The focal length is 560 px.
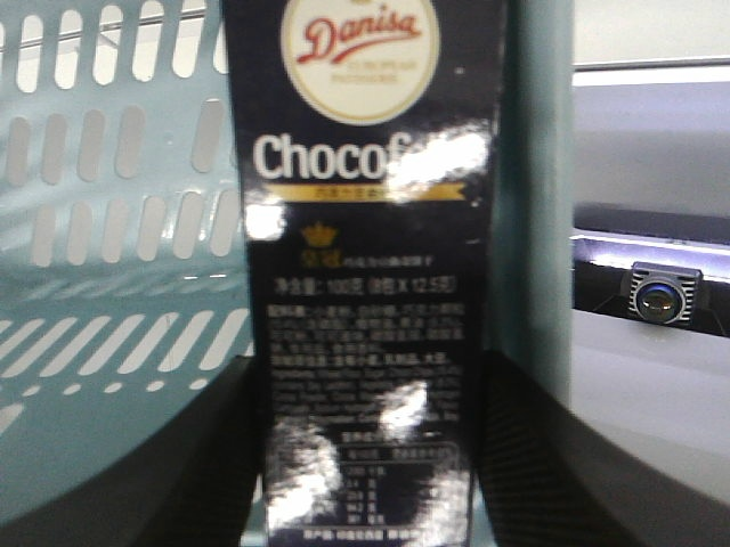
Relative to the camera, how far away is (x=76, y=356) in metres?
0.23

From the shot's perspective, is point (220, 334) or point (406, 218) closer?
point (406, 218)

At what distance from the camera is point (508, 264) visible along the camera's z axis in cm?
11.0

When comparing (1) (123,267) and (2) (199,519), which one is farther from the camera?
(1) (123,267)

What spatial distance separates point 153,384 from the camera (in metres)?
0.21

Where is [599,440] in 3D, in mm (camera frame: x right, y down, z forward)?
(34, 27, 82)

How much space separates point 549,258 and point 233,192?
0.18 m

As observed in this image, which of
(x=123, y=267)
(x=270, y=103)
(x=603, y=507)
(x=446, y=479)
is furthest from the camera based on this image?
(x=123, y=267)

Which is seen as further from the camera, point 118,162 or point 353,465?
point 118,162

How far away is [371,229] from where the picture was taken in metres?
0.09

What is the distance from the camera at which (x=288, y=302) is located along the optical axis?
9.8cm

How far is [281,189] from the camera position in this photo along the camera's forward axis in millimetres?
92

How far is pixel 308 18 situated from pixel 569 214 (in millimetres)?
56

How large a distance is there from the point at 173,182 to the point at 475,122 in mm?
197

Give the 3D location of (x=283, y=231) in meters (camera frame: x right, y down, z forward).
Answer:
(-0.014, -0.004, 0.094)

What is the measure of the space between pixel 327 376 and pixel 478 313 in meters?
0.03

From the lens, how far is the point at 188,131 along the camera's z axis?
247 millimetres

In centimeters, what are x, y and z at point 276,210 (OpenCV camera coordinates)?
(-1.5, -0.7, 9.3)

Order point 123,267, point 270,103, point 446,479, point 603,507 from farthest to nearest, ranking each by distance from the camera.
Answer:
point 123,267
point 446,479
point 270,103
point 603,507

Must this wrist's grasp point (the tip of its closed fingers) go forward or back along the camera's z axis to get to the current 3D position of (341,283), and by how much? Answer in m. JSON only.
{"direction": "back", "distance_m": 0.024}

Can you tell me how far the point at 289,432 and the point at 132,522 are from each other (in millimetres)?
45

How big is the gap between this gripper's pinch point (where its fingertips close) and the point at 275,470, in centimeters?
2.4

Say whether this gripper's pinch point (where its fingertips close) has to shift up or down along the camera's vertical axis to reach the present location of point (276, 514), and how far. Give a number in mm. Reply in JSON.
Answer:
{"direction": "down", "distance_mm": 21}

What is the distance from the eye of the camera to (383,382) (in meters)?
0.10

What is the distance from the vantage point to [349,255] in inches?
3.74

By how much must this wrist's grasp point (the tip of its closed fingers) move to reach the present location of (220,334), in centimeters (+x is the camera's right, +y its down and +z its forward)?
(-6.0, 0.3, 11.3)
